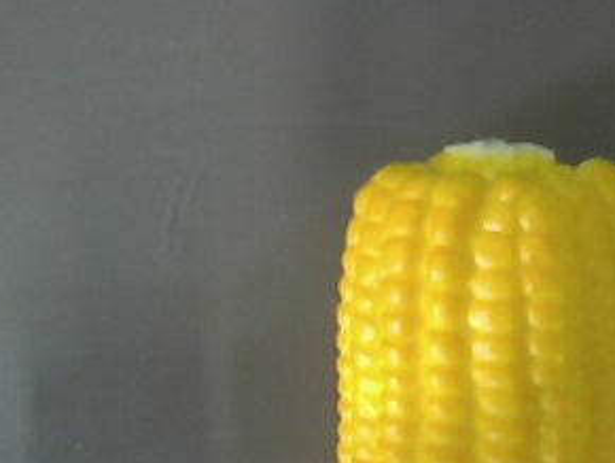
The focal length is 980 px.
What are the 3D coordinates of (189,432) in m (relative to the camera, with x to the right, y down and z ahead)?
(-0.022, 0.038, 0.184)

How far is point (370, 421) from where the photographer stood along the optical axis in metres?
0.15

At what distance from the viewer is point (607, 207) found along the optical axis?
5.78 inches

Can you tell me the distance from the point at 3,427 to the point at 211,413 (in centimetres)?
3.8

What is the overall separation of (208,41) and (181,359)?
0.06 m

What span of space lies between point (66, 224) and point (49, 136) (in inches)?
0.62

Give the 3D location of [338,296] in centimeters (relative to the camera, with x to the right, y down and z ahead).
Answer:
(0.6, 1.2, 18.4)

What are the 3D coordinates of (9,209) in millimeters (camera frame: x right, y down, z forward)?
(-54, -4, 178)

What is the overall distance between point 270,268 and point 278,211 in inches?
0.42

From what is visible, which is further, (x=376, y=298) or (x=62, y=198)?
(x=62, y=198)

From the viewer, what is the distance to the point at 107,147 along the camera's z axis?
0.585 ft

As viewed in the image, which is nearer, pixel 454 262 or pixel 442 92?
pixel 454 262

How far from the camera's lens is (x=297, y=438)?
7.32 inches

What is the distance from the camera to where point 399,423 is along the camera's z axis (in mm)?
147

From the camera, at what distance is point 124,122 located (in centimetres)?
17.8

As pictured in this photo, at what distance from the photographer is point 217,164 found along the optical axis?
0.18 m

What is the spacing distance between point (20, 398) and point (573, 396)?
0.10 metres

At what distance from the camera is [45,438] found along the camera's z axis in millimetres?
182

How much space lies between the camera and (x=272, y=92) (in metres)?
0.18

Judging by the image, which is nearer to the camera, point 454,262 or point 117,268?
point 454,262

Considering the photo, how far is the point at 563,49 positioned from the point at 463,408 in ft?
0.25
